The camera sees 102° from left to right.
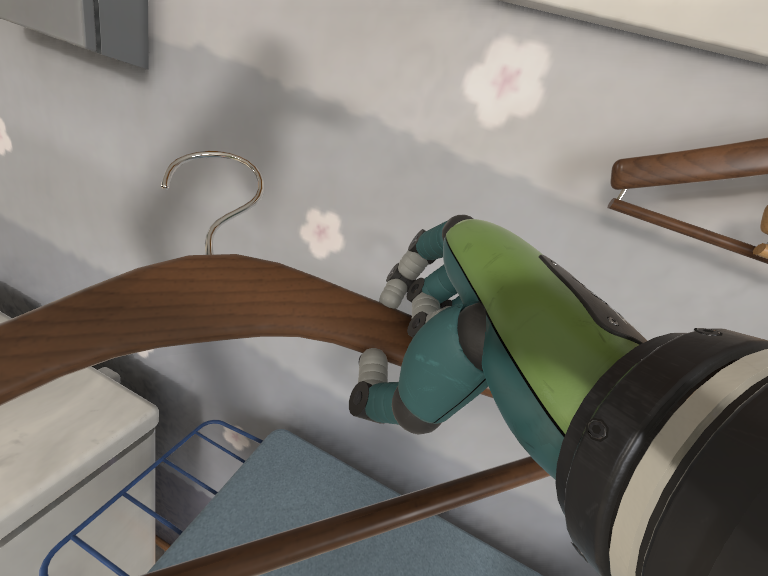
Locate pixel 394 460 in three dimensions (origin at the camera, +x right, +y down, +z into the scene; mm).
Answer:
(21, 347, 622)

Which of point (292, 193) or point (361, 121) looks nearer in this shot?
point (361, 121)

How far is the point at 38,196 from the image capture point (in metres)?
0.716

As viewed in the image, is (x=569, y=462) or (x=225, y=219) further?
(x=225, y=219)

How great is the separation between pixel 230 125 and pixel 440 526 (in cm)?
79.5

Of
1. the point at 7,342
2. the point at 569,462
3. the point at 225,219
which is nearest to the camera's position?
the point at 569,462

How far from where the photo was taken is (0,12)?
0.466 metres

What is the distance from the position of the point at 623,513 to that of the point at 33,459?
2.602 ft

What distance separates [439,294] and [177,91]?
607 millimetres

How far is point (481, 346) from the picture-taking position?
9.3cm

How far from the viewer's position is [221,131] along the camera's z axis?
512mm

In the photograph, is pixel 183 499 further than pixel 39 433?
Yes

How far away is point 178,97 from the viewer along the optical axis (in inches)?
20.39

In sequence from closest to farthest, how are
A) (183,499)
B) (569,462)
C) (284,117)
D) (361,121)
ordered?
(569,462), (361,121), (284,117), (183,499)

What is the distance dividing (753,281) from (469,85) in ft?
1.319

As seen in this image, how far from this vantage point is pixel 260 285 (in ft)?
0.556

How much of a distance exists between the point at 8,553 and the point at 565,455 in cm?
81.2

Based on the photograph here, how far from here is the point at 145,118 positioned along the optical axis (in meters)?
0.553

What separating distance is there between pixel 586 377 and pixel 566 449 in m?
0.016

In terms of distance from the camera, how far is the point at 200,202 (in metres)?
0.573

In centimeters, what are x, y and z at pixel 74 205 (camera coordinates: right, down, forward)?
(-68.7, -18.3, 68.6)

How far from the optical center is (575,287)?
0.090 meters

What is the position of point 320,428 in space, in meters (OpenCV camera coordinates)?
(-0.136, 0.300, 0.661)
